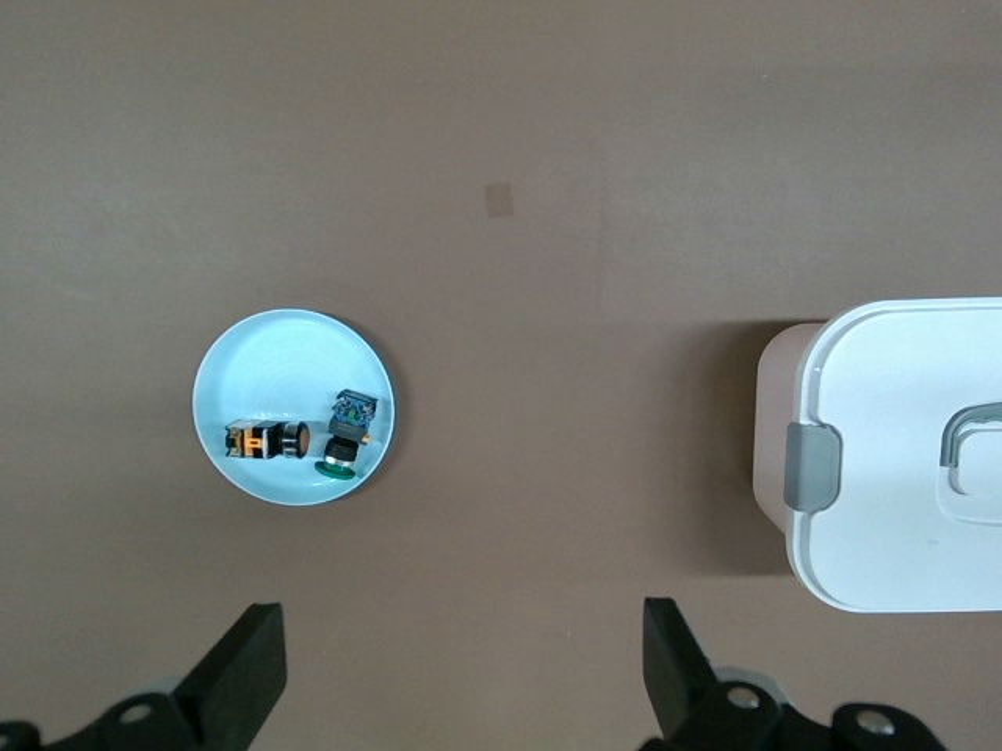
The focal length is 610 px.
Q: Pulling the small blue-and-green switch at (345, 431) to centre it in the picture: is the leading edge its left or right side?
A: right
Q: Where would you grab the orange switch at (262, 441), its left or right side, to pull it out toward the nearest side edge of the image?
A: left
